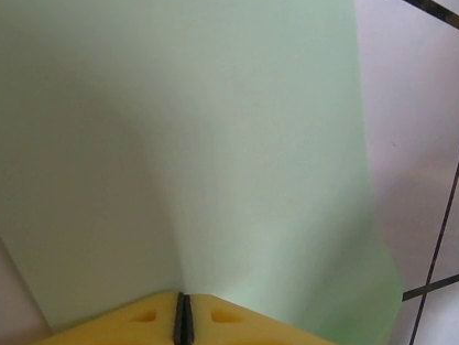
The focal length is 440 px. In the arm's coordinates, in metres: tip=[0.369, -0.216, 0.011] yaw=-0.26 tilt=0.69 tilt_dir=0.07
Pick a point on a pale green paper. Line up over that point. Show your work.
Pale green paper: at (148, 110)
Going straight down, the gripper lands at: (179, 309)
Gap right in the image ≈ -0.008 m
Gap up in the image ≈ 0.045 m
Image right, in the arm's axes = (cos(yaw), sin(yaw)) = (cos(-0.26), sin(-0.26)) = (0.966, -0.257)
Image up, in the arm's axes = (-sin(yaw), cos(yaw)) = (0.257, 0.966)
Move = gap right * image right + gap up * image up = -0.008 * (0.966, -0.257) + 0.045 * (0.257, 0.966) = (0.004, 0.046) m
New position = tip + move = (0.369, -0.216) + (0.004, 0.046) = (0.373, -0.170) m
Length of the move = sqrt(0.004^2 + 0.046^2) = 0.046 m
Lined up before the move (within 0.02 m)? 0.046 >= 0.02, so no
